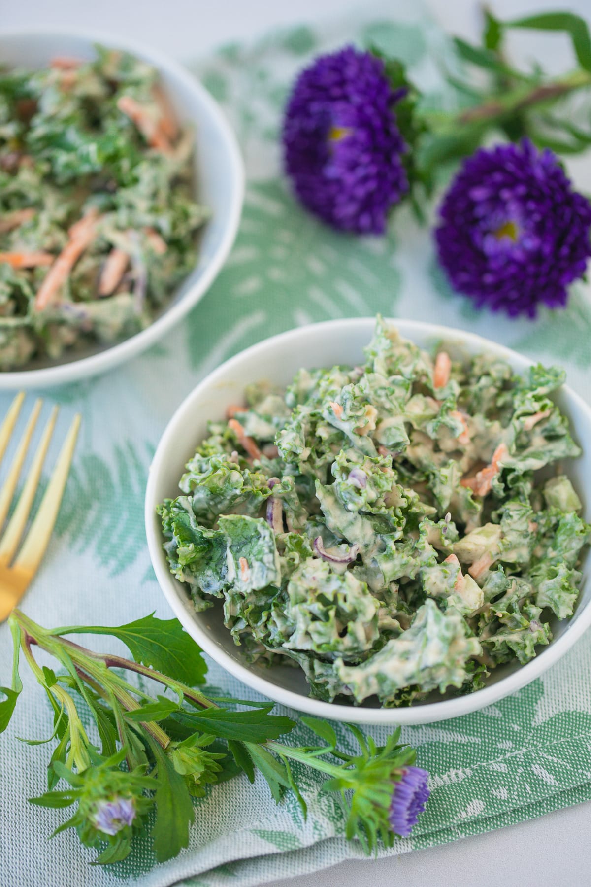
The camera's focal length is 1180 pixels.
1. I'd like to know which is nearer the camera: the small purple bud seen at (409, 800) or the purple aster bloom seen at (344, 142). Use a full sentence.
Checking the small purple bud seen at (409, 800) against the purple aster bloom seen at (344, 142), the one with less depth is the small purple bud.
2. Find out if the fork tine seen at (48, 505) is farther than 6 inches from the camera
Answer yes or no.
Yes.
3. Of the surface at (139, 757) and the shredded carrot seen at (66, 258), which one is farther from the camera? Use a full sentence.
Comparing the surface at (139, 757) and the shredded carrot seen at (66, 258), the more distant object is the shredded carrot seen at (66, 258).
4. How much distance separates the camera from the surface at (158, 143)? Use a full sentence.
Looking through the camera, the surface at (158, 143) is about 14.6 inches away.
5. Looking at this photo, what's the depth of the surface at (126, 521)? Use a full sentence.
The distance from the camera to the surface at (126, 521) comes out to 13.6 inches.
